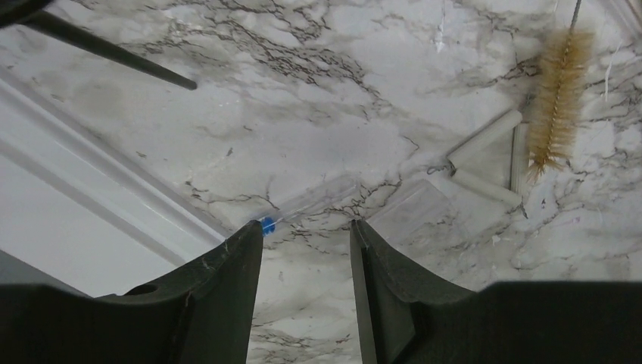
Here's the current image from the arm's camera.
5 inches — is the spot at [447, 185] closer than that to the camera? no
depth check: the spot at [494, 185] beyond the spot at [73, 167]? yes
What distance is there between the spot at [484, 48] and the spot at [73, 167]? Reply in plain English. The spot at [484, 48] and the spot at [73, 167] sit about 10.4 inches from each other.
How long would a straight line from the spot at [447, 185] to the spot at [129, 111] be? Reply in plain English. A straight line from the spot at [447, 185] to the spot at [129, 111] would be 8.6 inches long.
